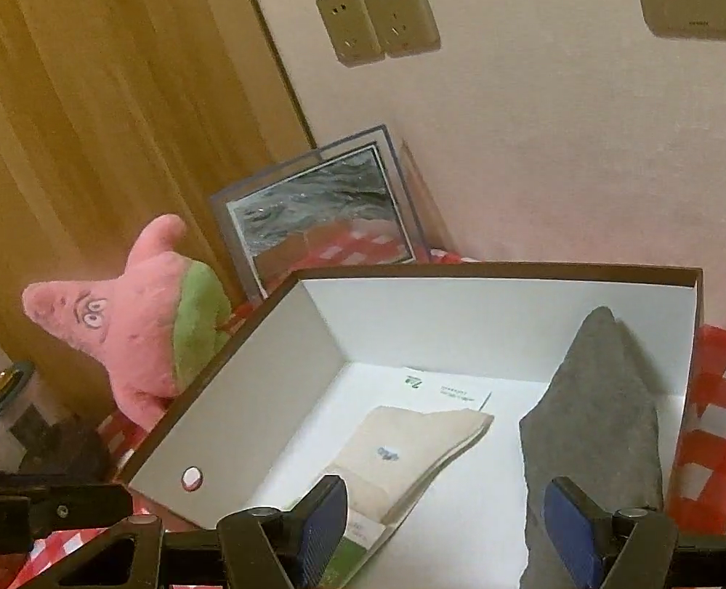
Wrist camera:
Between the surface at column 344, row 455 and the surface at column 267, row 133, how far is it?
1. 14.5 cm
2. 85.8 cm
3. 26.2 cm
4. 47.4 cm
4.

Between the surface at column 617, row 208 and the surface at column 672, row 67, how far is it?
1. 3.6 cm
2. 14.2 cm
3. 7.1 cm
2.

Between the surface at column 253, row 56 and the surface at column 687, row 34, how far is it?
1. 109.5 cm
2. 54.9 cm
2.

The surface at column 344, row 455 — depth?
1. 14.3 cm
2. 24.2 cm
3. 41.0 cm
3.

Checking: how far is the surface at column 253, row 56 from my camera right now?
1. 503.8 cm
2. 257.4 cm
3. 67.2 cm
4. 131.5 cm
3.

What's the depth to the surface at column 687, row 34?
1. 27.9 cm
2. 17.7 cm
1.

